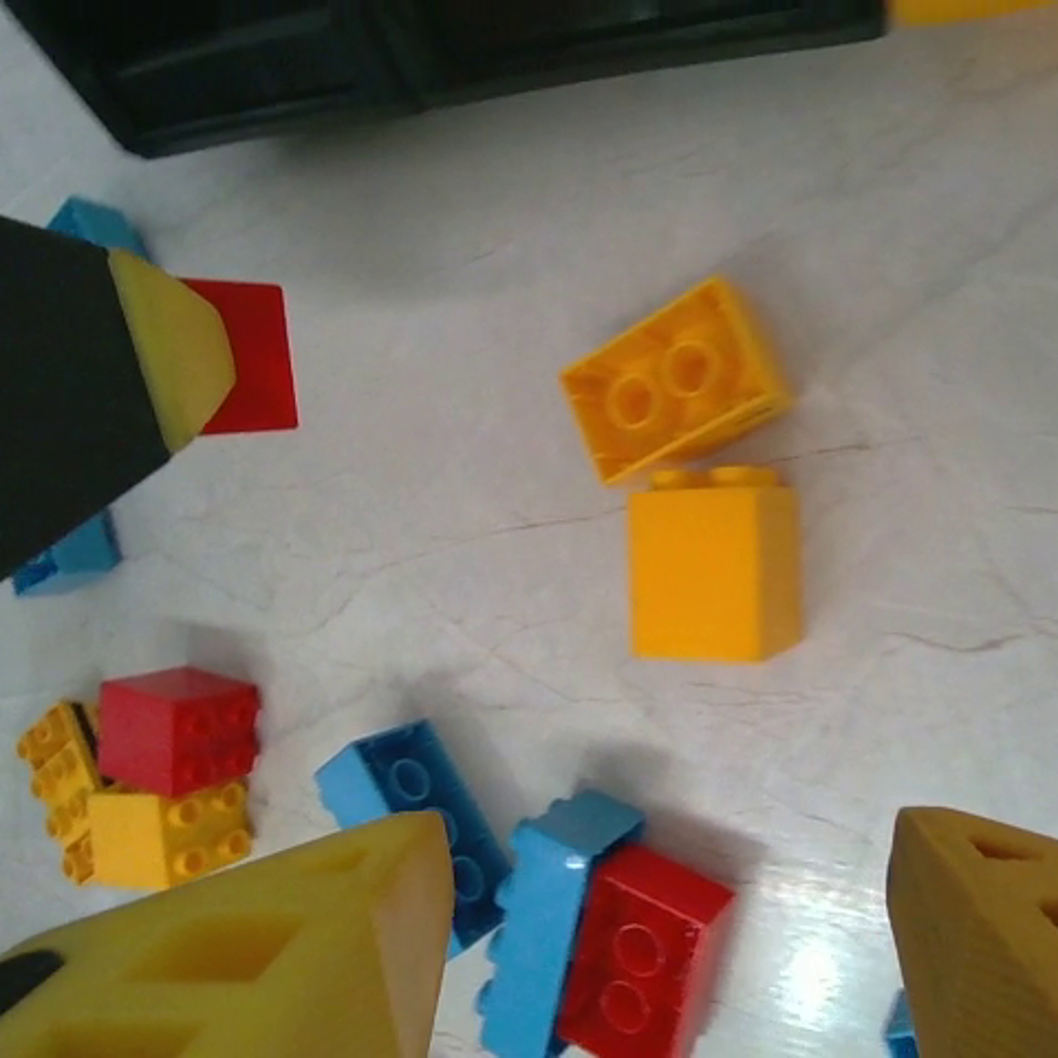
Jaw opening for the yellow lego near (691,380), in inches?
About 1.3 in

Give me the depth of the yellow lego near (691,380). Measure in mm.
About 205 mm

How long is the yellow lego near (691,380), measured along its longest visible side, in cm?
About 4.9 cm

